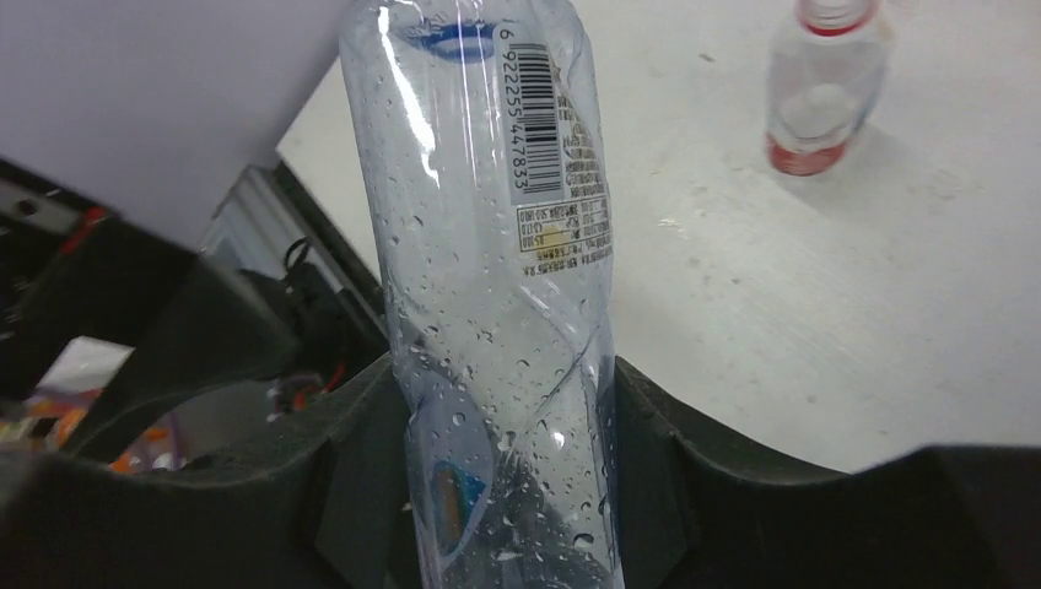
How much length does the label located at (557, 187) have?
about 4.3cm
